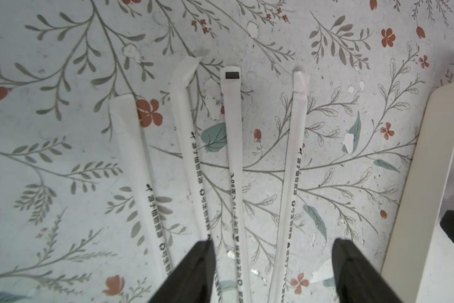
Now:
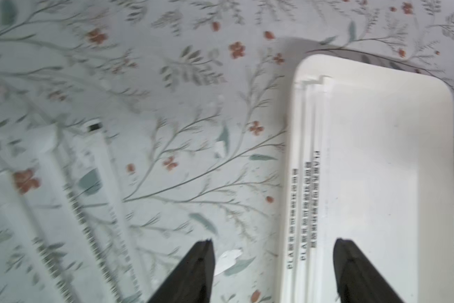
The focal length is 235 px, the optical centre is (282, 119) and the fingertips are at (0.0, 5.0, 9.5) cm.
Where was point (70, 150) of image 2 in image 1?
[200, 93]
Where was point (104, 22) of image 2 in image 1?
out of view
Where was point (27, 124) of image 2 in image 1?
[163, 48]
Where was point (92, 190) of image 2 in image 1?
[213, 147]
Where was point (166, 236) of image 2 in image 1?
[276, 223]
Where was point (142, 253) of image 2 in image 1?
[248, 236]
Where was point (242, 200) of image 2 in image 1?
[357, 206]
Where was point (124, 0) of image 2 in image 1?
out of view
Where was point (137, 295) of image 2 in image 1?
[235, 282]
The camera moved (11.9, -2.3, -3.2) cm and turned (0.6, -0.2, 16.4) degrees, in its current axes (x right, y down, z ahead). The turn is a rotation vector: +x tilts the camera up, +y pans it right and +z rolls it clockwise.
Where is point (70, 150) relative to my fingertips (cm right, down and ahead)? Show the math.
Same point in image 1: (200, 93)
Lens distortion: small
Corrected for the turn = (200, 93) rotated by (-0.6, 0.2, -16.4) degrees = (197, 120)
Parallax in x = 197 - 70 = 127 px
Pixels from centre = 197 - 282 = -85 px
Depth = (focal length × move right - pixels from centre × move ahead) / parallax = (235 × 11.9 - (-85) × (-3.2)) / 127 = (2796.5 - 272) / 127 = 2524.5 / 127 = 19.9 cm
Right of the camera = (x - centre x) × depth / focal length = (70 - 282) × 19.9 / 235 = -18.0 cm
Down from the camera = (y - centre y) × depth / focal length = (150 - 119) × 19.9 / 235 = 2.6 cm
From the fingertips = (right, down, depth) - fingertips = (-18.0, 2.6, 19.9) - (0.0, 5.0, 9.5) = (-18.0, -2.4, 10.4) cm
Is that point where the fingertips would close? no
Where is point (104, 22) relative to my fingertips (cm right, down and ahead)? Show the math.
Same point in image 1: out of view, so can't triangulate
Estimated depth ≈ 21.3 cm
Right of the camera ≈ -16.1 cm
Down from the camera ≈ -8.3 cm
From the fingertips = (right, down, depth) - fingertips = (-16.1, -8.3, 21.3) - (0.0, 5.0, 9.5) = (-16.1, -13.3, 11.8) cm
Is that point where the fingertips would close? no
